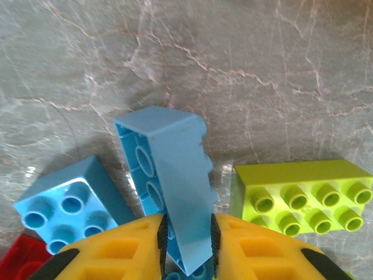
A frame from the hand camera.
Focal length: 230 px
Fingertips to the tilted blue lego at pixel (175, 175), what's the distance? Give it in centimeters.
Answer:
2.7 centimeters in a straight line.
